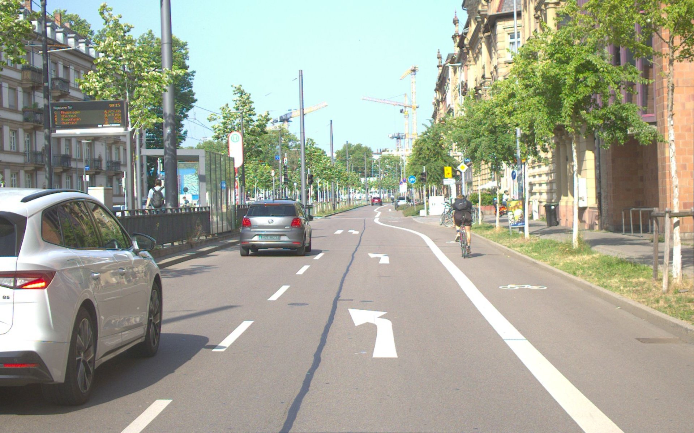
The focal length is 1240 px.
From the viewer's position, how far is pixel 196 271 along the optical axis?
2500 centimetres

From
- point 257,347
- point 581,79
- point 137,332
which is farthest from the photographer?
point 581,79

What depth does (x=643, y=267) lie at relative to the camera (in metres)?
22.8

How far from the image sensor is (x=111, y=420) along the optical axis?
338 inches

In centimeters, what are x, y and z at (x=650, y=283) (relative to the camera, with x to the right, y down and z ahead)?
(492, 115, 1994)

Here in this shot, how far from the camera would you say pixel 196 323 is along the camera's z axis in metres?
15.0

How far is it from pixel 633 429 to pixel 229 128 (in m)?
43.0

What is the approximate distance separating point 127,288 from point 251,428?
227 centimetres

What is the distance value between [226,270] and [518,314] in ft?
33.1

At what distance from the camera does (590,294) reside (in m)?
19.3

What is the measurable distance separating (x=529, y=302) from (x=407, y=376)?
759cm

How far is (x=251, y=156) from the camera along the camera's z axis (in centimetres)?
4758

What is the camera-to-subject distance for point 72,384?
848cm

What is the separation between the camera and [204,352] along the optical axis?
12360mm

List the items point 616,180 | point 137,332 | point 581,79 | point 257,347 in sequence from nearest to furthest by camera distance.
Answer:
point 137,332, point 257,347, point 581,79, point 616,180

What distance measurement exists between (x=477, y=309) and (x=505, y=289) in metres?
3.28

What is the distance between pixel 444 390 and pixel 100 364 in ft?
9.10

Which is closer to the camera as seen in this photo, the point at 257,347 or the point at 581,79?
the point at 257,347

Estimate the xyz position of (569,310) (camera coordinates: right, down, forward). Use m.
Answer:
(3.07, 1.33, 16.88)

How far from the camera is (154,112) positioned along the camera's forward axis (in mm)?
30327

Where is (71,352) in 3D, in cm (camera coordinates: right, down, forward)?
(-187, 95, 848)

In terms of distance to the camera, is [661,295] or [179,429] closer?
[179,429]

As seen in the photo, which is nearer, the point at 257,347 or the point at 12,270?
the point at 12,270
